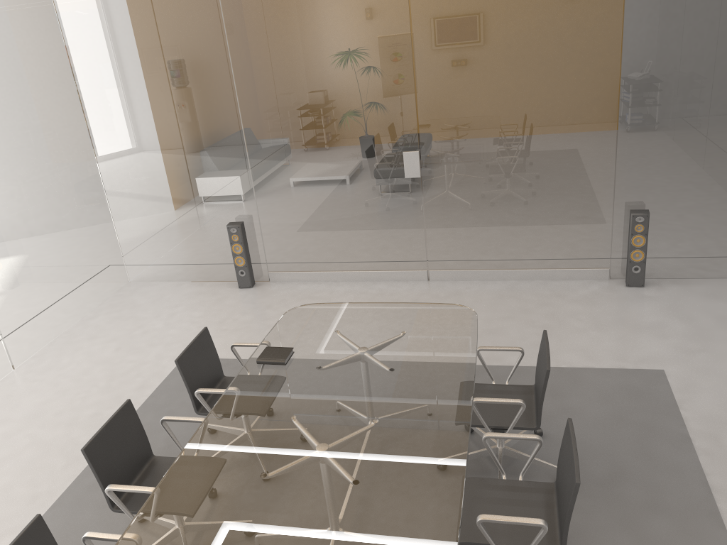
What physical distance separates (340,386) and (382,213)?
3.00 meters

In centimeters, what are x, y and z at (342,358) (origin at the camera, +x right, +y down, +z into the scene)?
(-12, 50, 371)

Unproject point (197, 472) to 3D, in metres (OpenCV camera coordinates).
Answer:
(-0.76, 0.92, 2.90)

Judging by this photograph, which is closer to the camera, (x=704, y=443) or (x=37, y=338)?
(x=704, y=443)

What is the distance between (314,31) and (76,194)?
2898 millimetres

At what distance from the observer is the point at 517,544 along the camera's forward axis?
8.85ft

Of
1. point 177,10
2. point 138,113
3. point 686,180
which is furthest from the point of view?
point 138,113

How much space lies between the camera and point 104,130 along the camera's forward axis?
6.46 meters

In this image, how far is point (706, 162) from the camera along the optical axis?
5.36m

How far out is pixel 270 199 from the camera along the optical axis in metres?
6.36

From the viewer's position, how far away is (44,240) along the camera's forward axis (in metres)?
5.90

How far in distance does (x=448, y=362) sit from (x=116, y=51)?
466 cm

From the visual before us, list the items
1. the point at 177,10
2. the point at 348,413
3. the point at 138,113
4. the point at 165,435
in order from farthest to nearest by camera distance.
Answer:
1. the point at 138,113
2. the point at 177,10
3. the point at 165,435
4. the point at 348,413

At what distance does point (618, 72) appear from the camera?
5.22 meters

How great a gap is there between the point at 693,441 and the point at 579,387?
81 centimetres

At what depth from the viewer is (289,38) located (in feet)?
18.6

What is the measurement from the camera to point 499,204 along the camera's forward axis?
588 cm

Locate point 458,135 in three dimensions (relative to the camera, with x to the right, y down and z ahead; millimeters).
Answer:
(858, -1244, 5701)

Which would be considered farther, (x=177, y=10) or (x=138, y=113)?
(x=138, y=113)

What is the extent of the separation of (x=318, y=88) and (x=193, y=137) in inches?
55.6

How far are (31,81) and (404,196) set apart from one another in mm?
3589

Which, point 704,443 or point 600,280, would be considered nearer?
point 704,443

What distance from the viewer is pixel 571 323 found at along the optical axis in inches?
207
